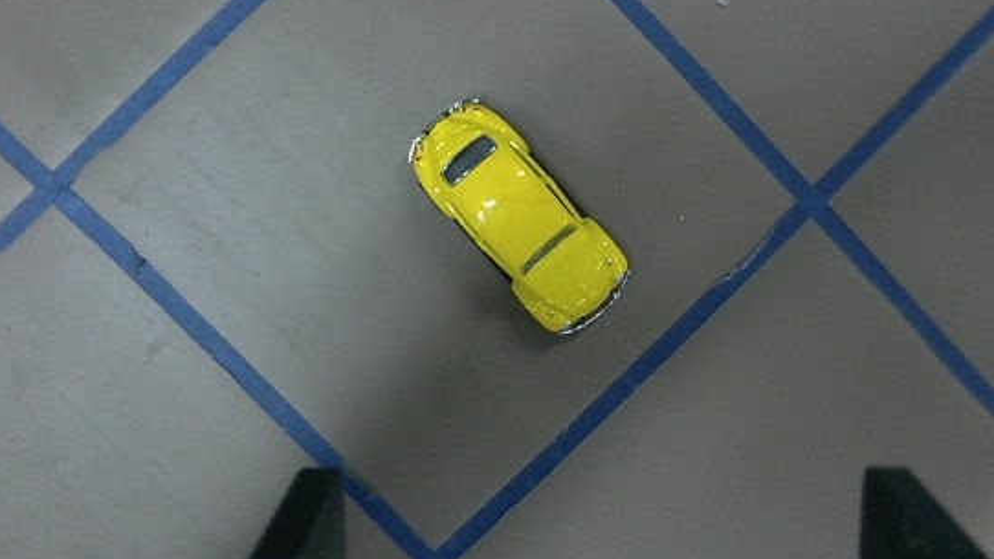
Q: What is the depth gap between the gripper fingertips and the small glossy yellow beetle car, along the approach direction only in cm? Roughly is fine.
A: approximately 20 cm
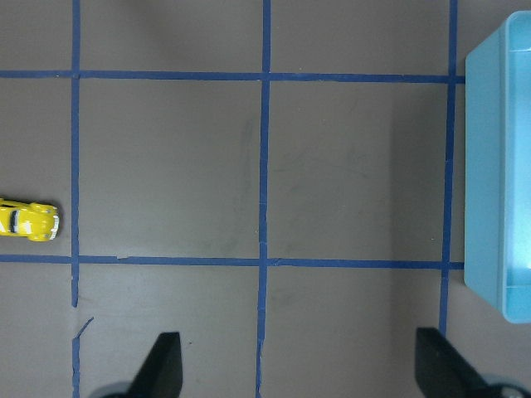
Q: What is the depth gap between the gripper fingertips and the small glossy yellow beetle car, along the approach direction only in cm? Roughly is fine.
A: approximately 33 cm
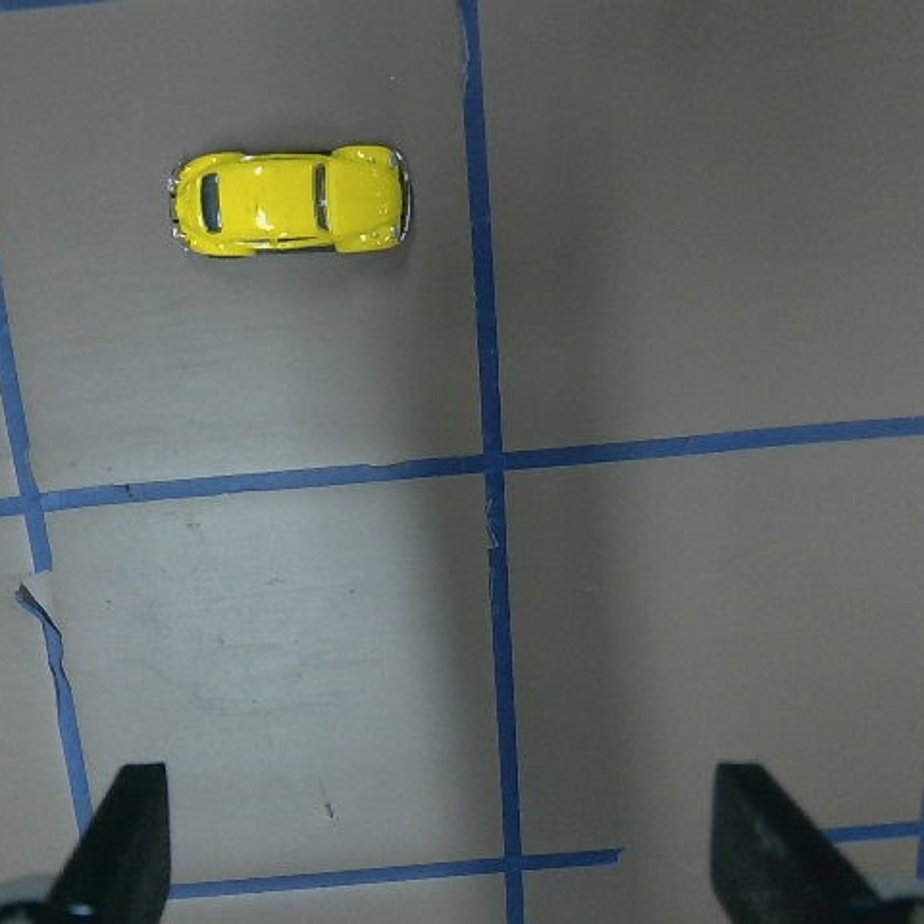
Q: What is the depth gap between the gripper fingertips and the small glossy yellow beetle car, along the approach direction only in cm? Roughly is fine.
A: approximately 27 cm
